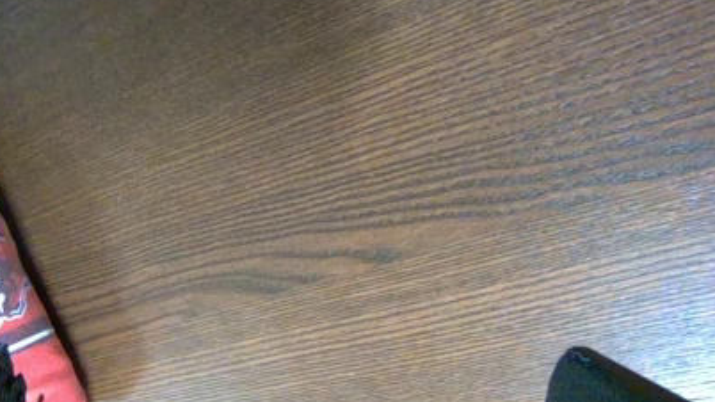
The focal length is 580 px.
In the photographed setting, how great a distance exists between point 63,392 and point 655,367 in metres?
0.254

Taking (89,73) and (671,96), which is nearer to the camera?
(671,96)

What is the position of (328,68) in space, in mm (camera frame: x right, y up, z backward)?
(-12, 54, -234)

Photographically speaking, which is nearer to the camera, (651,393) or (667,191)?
(651,393)

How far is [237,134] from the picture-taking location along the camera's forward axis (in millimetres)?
246

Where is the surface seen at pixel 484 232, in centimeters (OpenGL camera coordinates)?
(4.7, -1.1, -22.8)

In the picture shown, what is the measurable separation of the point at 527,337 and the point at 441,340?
0.103ft

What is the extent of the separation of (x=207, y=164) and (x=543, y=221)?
139 millimetres

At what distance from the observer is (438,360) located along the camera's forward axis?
238 millimetres

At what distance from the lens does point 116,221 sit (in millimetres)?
265

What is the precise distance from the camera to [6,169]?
0.912 ft

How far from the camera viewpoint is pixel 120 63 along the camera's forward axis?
0.837 ft

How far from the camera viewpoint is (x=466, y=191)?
227 millimetres

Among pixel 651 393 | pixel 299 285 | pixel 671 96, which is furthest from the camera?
pixel 299 285

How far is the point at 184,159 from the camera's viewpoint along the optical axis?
253mm

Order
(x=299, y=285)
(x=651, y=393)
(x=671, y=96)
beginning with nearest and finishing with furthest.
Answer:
(x=651, y=393) < (x=671, y=96) < (x=299, y=285)

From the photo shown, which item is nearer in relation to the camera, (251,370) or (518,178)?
(518,178)

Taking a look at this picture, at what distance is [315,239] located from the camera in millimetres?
244

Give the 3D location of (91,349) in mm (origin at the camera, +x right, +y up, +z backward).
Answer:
(-133, -74, -278)

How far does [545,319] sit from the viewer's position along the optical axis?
0.227 meters

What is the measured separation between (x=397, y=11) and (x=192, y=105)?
97 millimetres

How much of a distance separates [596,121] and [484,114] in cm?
3.8

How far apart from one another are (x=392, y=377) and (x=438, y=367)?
0.020 metres
